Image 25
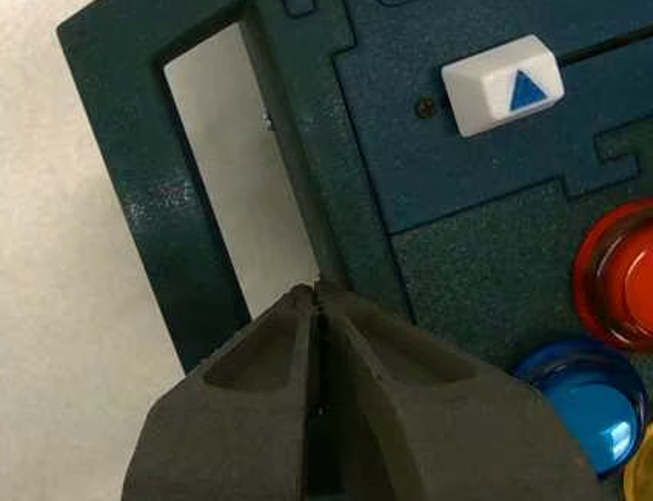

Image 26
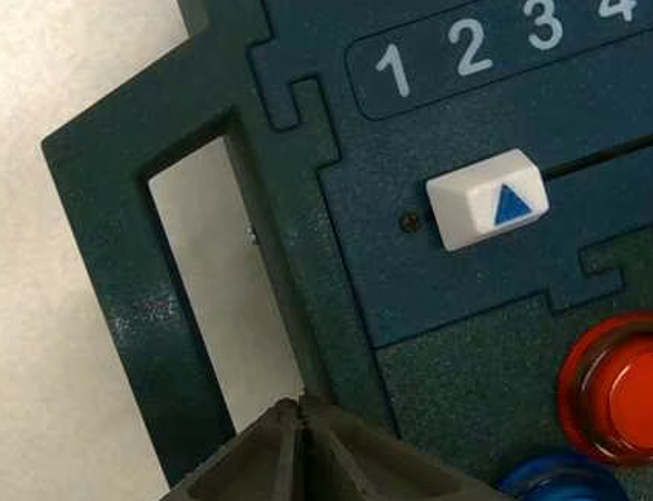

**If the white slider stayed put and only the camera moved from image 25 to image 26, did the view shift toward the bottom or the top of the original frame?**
the top

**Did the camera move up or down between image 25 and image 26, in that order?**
up

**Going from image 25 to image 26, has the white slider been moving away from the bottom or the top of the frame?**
the top

